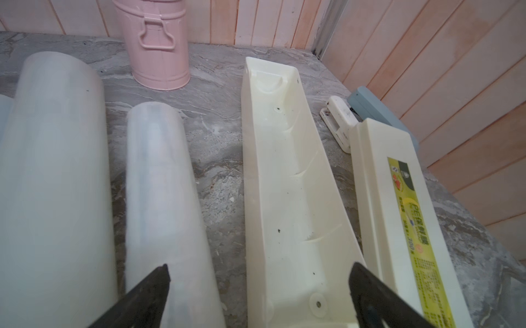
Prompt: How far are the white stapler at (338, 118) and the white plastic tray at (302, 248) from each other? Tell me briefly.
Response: Best guess: 21.7 cm.

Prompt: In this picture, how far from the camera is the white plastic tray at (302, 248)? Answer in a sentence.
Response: The white plastic tray at (302, 248) sits about 20.2 cm away.

